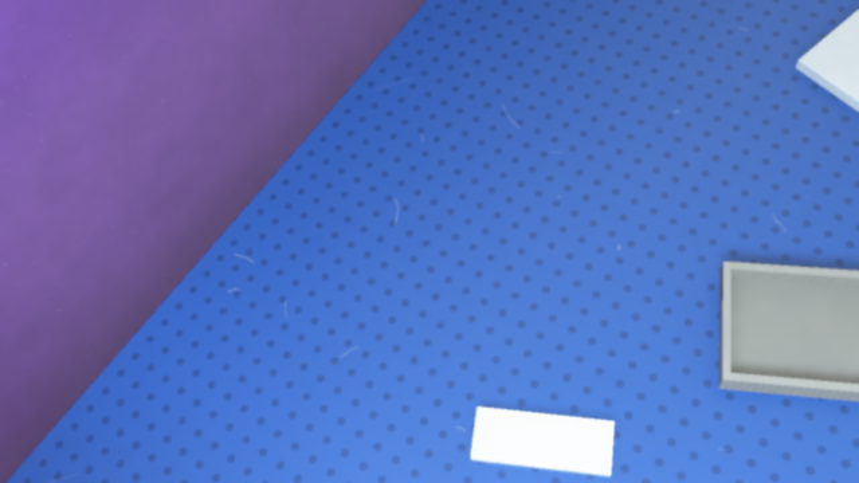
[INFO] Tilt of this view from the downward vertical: 29°
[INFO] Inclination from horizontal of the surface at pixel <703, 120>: 0°
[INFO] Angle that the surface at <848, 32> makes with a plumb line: 90°
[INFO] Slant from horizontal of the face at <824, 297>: 0°
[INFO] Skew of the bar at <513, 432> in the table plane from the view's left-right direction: 9°
